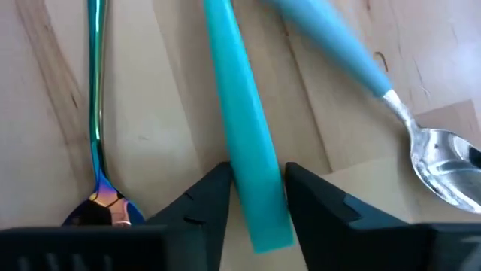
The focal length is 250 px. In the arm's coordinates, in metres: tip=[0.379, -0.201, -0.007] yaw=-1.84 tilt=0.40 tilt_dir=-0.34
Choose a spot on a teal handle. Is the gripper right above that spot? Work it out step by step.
Teal handle: pixel (255, 189)
Going straight down, the gripper lands at: (263, 177)
Offset right in the image: about -0.005 m
Offset up in the image: about -0.001 m
Image right, in the arm's axes = (cos(yaw), sin(yaw)) = (cos(-1.84), sin(-1.84)) = (-0.266, -0.964)
Image up, in the arm's axes = (-sin(yaw), cos(yaw)) = (0.964, -0.266)
Move = offset right * image right + offset up * image up = -0.005 * (-0.266, -0.964) + (-0.001) * (0.964, -0.266) = (0.000, 0.005) m
Goal = tip + move = (0.379, -0.201) + (0.000, 0.005) = (0.379, -0.196) m
Distance to move = sqrt(0.000^2 + 0.005^2) = 0.005 m
Lined up (within 0.02 m)? 0.005 < 0.02, so yes
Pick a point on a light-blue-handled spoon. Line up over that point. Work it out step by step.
Light-blue-handled spoon: pixel (338, 45)
Going straight down, the gripper lands at: (263, 177)
Offset right in the image: about 0.029 m
Offset up in the image: about 0.055 m
Image right, in the arm's axes = (cos(yaw), sin(yaw)) = (cos(-1.84), sin(-1.84)) = (-0.266, -0.964)
Image up, in the arm's axes = (-sin(yaw), cos(yaw)) = (0.964, -0.266)
Move = offset right * image right + offset up * image up = 0.029 * (-0.266, -0.964) + 0.055 * (0.964, -0.266) = (0.045, -0.043) m
Goal = tip + move = (0.379, -0.201) + (0.045, -0.043) = (0.424, -0.244) m
Distance to move = sqrt(0.045^2 + (-0.043)^2) = 0.062 m
Lined up already (within 0.02 m)? 0.062 >= 0.02, so no
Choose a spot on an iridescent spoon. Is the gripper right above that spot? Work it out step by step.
Iridescent spoon: pixel (96, 113)
Going straight down, the gripper lands at: (263, 177)
Offset right in the image: about -0.068 m
Offset up in the image: about 0.027 m
Image right, in the arm's axes = (cos(yaw), sin(yaw)) = (cos(-1.84), sin(-1.84)) = (-0.266, -0.964)
Image up, in the arm's axes = (-sin(yaw), cos(yaw)) = (0.964, -0.266)
Move = offset right * image right + offset up * image up = -0.068 * (-0.266, -0.964) + 0.027 * (0.964, -0.266) = (0.044, 0.058) m
Goal = tip + move = (0.379, -0.201) + (0.044, 0.058) = (0.423, -0.143) m
Distance to move = sqrt(0.044^2 + 0.058^2) = 0.073 m
Lined up (within 0.02 m)? 0.073 >= 0.02, so no
